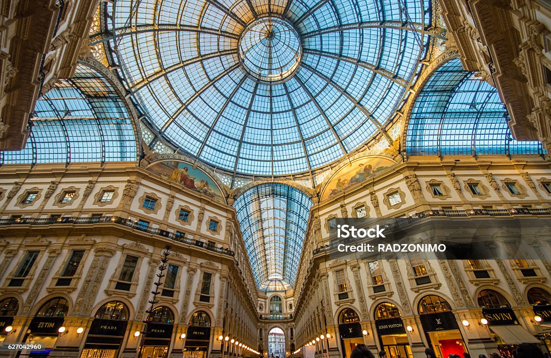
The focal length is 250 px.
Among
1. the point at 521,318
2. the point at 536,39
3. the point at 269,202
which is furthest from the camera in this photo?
the point at 269,202

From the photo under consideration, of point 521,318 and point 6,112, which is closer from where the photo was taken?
point 6,112

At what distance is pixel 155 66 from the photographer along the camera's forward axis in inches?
1249

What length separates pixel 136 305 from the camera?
22.7 metres

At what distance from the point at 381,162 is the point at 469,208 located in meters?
11.1

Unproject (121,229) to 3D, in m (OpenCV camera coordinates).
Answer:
(-15.13, 4.99, 24.28)

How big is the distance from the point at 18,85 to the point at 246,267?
1912 inches

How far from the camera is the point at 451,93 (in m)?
30.3

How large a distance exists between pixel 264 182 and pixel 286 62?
20.3 meters

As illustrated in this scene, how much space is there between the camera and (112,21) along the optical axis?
944 inches

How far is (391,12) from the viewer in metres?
27.6

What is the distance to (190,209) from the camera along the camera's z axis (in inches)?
1265

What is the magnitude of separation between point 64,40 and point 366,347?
18.6m

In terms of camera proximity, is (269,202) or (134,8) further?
(269,202)

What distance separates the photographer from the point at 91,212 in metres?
26.6

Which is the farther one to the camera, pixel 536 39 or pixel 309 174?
pixel 309 174

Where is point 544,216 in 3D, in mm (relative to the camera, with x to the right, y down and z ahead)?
(26241, 3704, 24156)

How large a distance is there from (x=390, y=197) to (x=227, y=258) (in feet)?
70.4

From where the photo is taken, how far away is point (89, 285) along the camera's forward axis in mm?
21375

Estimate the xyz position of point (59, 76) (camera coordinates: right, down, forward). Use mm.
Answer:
(-13002, -6169, 14891)

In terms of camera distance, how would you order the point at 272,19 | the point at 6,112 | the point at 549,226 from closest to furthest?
the point at 6,112
the point at 549,226
the point at 272,19

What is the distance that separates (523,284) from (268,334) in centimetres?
6976

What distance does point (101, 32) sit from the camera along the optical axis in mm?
24000
